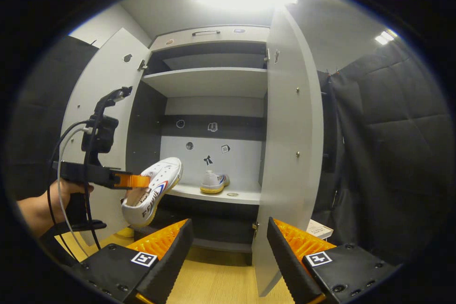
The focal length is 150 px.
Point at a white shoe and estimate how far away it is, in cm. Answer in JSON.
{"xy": [216, 181], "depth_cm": 44.5}
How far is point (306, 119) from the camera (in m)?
0.147
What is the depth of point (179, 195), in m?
0.437
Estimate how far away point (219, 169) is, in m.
0.693
